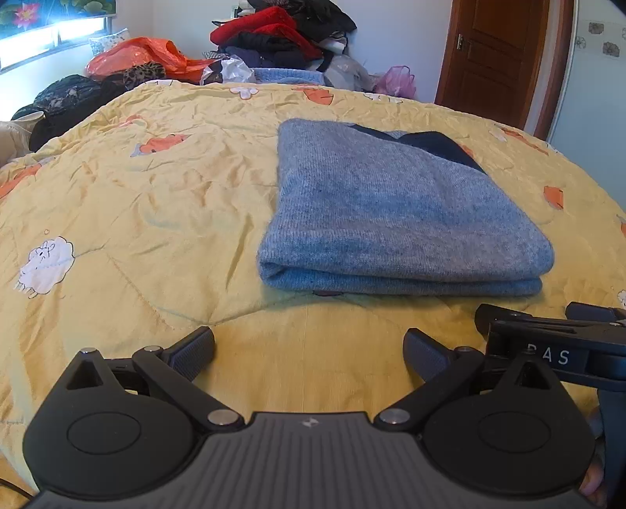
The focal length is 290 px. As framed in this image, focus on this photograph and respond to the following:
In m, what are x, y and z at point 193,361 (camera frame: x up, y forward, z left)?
(-0.043, 0.113, 0.050)

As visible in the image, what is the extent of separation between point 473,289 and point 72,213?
13.43 inches

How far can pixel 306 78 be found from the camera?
85.7 centimetres

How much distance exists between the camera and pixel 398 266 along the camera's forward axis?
0.162 m

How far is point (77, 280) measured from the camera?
0.156m

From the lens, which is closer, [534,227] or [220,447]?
[220,447]

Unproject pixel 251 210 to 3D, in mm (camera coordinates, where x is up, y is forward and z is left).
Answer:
(39, 228, 46)

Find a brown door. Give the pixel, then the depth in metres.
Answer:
(497,58), 1.620 metres

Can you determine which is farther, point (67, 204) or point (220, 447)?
point (67, 204)

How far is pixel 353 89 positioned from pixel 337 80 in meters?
0.132

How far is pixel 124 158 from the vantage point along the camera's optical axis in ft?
0.955

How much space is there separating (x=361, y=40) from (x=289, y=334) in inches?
98.48

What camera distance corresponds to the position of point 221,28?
4.665 feet

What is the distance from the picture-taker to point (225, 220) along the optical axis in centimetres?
21.5

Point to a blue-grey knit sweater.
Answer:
[391, 211]

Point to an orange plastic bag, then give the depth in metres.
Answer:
(137, 54), 0.684 metres

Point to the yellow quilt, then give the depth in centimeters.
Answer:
[137, 195], 23.2 centimeters

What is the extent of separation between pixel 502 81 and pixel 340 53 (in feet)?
4.716

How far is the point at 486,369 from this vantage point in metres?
0.082

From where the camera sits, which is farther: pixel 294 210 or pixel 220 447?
pixel 294 210

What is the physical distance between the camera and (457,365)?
81mm
